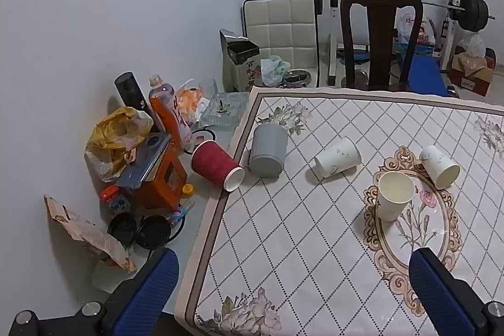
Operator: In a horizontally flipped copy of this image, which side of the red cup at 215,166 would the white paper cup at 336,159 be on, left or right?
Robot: Left.
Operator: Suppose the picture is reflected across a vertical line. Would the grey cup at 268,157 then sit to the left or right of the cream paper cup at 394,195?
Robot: Right.
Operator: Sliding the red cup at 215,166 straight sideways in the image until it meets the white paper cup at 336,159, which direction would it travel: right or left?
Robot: Right.
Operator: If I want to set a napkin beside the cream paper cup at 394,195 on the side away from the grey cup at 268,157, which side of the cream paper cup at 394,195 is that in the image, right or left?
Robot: Right.
